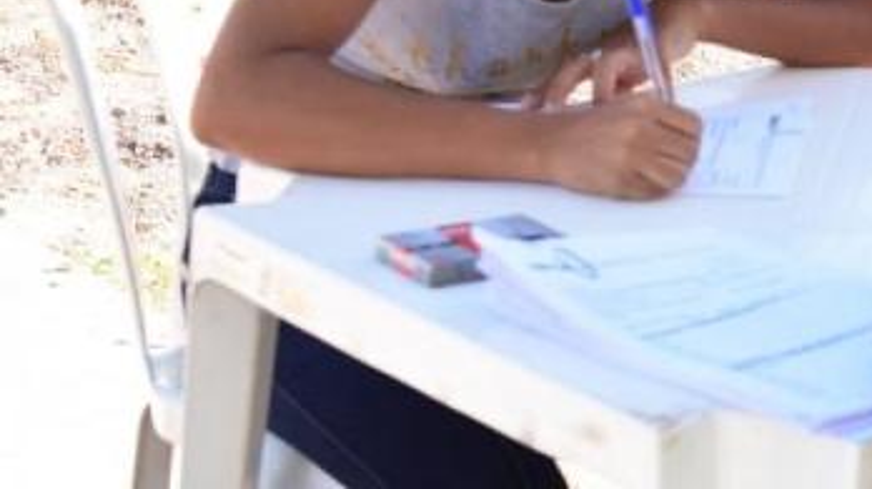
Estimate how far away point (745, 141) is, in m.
3.201
